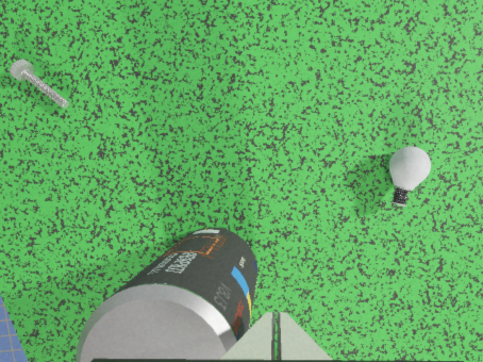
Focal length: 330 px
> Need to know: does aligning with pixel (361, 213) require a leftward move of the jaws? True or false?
False.
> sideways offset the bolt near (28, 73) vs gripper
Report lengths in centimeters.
17.2cm left.
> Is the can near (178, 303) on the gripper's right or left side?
Left.
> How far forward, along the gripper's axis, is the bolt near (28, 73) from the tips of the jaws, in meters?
0.099m.
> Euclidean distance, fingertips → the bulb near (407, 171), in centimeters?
13.3cm.
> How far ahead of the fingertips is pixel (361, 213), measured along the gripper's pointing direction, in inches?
4.3in.
